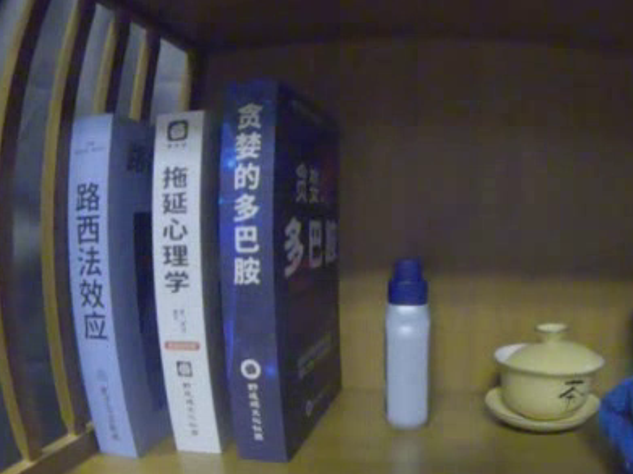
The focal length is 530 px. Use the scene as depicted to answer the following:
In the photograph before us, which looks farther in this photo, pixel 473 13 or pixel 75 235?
pixel 473 13

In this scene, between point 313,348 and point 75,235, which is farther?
point 313,348

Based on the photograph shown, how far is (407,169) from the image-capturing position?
463 mm

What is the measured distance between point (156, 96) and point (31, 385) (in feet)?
0.951

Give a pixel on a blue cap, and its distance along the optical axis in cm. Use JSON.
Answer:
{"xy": [408, 287], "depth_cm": 37.0}

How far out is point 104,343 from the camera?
32.1 cm

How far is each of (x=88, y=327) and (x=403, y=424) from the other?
0.237 meters

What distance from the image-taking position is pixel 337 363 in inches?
17.66

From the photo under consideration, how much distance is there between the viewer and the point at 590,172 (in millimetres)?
428

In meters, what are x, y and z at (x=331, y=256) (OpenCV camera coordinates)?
(0.012, 0.018, 0.436)

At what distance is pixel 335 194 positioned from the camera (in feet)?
1.468

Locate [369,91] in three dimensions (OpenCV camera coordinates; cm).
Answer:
(4.2, -15.4, 47.1)

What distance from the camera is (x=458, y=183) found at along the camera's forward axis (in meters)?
0.453

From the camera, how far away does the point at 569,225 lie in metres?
0.431

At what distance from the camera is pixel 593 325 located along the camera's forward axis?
1.389 feet

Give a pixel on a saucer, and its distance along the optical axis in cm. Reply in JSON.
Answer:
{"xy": [523, 423], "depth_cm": 32.7}

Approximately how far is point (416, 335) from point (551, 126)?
25.2 cm

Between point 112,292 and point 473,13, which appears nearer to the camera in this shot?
point 112,292

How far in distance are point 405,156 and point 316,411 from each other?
259mm
